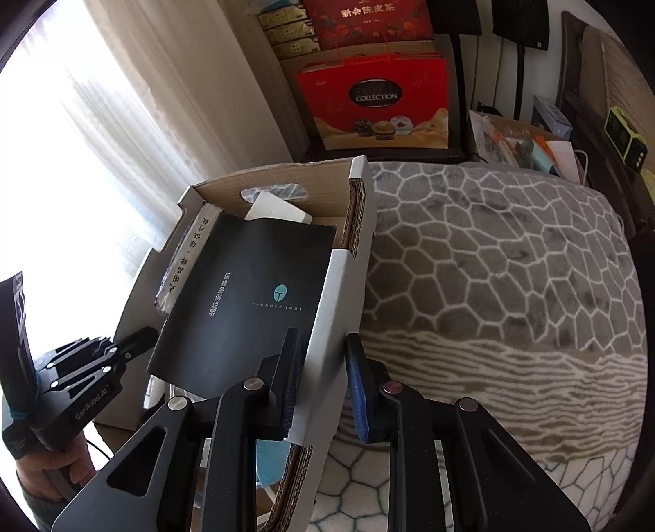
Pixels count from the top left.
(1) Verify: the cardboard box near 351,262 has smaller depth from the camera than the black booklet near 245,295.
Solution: yes
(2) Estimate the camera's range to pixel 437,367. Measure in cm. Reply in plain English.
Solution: From the lens, pixel 437,367 is about 15.3 cm away.
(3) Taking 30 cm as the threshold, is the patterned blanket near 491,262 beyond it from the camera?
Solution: no
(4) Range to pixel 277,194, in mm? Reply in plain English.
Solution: The camera is separated from pixel 277,194 by 216 mm.
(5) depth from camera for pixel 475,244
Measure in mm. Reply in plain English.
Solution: Seen from the camera, pixel 475,244 lies at a depth of 189 mm.
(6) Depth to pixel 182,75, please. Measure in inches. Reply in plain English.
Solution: The depth of pixel 182,75 is 10.3 in.
